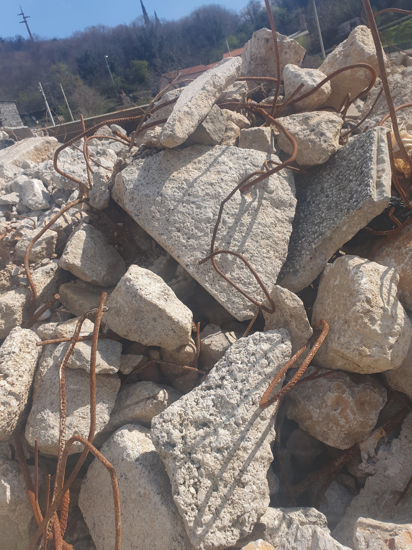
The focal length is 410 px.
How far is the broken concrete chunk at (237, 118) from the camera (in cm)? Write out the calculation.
Edges: (222, 109), (249, 127)
True size ≈ 14.2 cm
Size in the image = √((249 - 222)² + (127 - 109)²) = 32 px
Depth = focal length × true size / size in the image = 410 × 14.2 / 32 = 181.9 cm
